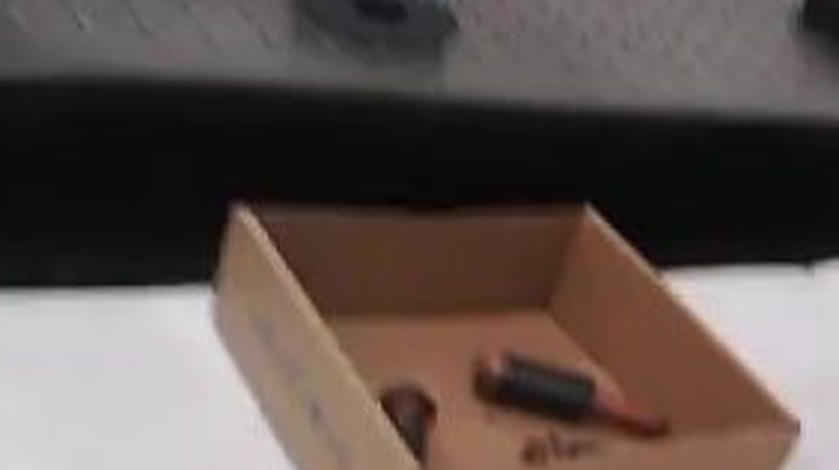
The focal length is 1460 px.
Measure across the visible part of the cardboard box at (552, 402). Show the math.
True size ~ 17.5 cm
Edge pixels: (259, 400), (779, 405)
Apparent size = sqrt((779 - 259)**2 + (405 - 400)**2) = 520 px
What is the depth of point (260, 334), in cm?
48.6
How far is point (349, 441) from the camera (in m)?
0.439
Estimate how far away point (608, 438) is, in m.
0.538
